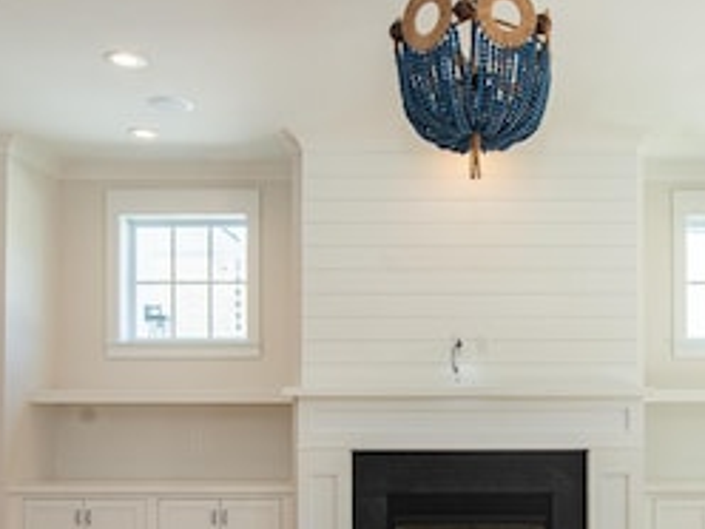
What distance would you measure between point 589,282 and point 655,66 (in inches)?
49.7

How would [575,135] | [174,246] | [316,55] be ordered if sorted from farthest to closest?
[174,246] > [575,135] > [316,55]

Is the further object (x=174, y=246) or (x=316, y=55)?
(x=174, y=246)

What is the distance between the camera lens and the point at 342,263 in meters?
4.92

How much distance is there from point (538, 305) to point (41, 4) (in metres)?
2.70

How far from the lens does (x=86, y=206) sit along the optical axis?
5917mm

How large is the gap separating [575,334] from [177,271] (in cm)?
260

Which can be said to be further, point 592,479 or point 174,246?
point 174,246

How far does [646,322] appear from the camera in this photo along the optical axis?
5.29 metres

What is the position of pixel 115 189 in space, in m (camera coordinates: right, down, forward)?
(-1.45, -0.43, 5.89)

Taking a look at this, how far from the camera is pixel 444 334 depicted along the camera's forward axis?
4.79 metres

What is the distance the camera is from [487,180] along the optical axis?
4.88 m

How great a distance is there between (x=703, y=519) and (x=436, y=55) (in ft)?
10.6

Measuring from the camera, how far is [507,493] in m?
4.60

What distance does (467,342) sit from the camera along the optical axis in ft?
15.6

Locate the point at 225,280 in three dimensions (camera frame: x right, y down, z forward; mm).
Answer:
(-770, 130, 5748)

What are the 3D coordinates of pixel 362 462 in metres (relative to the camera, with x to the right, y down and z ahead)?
(0.07, 1.10, 4.73)

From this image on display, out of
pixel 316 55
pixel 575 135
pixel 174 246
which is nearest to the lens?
pixel 316 55

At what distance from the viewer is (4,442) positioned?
5.14 m

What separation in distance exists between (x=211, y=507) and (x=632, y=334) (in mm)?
2587

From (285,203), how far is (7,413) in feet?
6.69

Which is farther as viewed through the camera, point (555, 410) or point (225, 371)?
point (225, 371)

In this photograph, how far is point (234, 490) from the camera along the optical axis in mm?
4976
